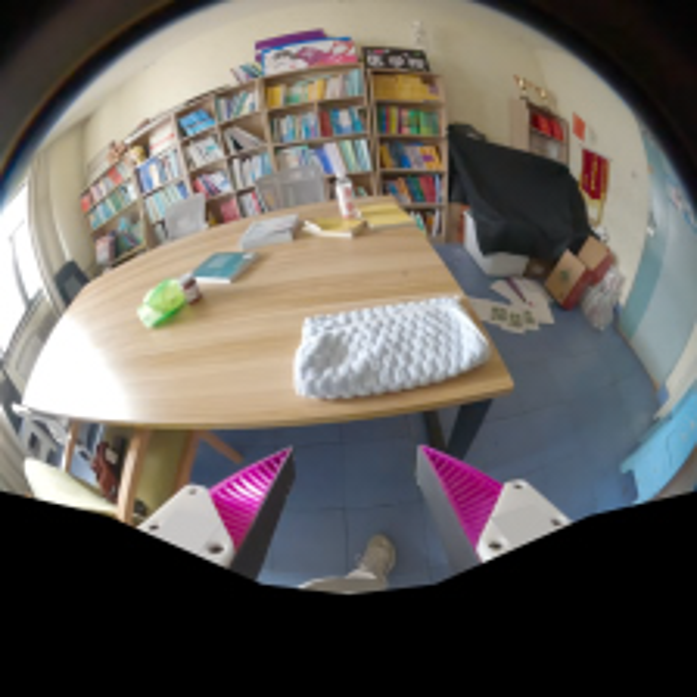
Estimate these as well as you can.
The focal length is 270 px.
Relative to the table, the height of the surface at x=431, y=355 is 1.3 inches.
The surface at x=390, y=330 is 1.4 inches above the table.
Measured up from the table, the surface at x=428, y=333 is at 1.4 inches.
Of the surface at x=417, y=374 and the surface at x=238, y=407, the surface at x=417, y=374 is higher.
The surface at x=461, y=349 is 1.2 inches above the table.
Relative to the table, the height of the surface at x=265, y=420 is 0.0 inches.
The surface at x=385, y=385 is 0.8 inches above the table.
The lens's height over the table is 15.5 inches.
